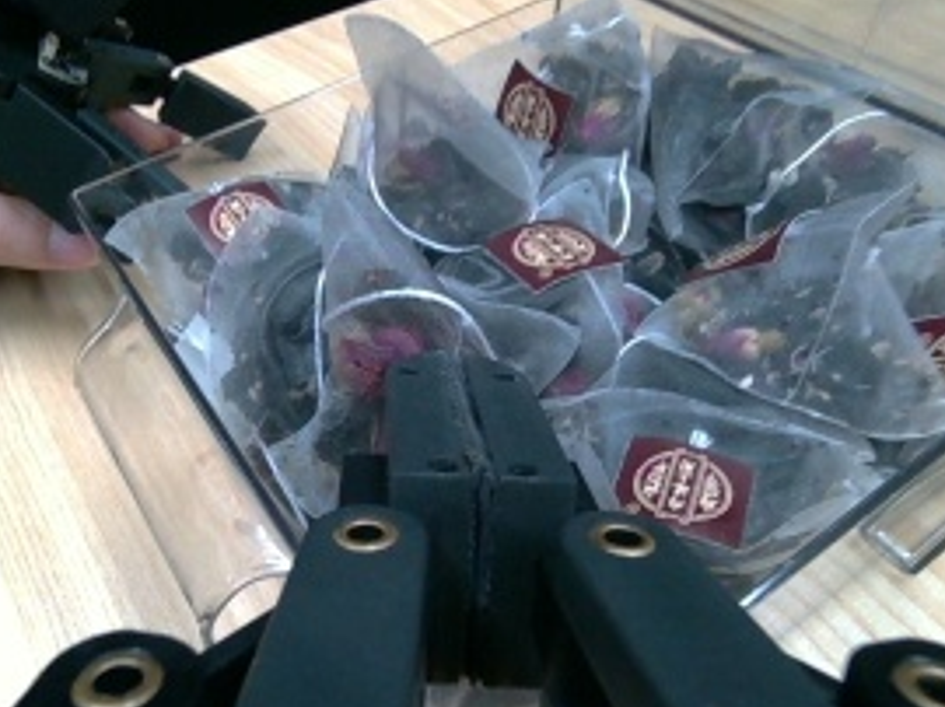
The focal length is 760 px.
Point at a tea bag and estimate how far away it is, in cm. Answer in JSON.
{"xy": [453, 169], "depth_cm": 15.6}
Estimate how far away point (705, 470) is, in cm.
12.4
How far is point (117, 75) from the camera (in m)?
0.281
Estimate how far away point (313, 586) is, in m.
0.067
